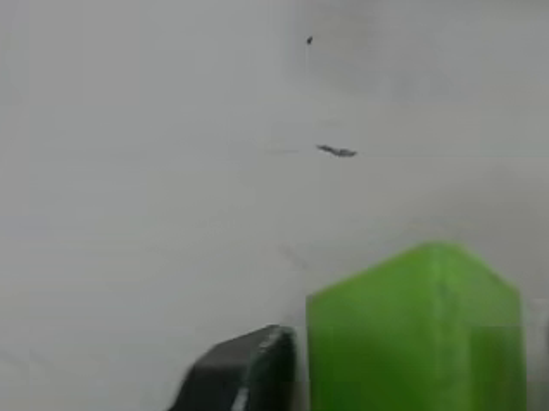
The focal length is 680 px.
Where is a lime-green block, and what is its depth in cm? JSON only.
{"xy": [416, 354], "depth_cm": 8.6}
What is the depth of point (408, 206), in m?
0.10
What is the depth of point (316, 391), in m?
0.10
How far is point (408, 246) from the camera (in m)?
0.10
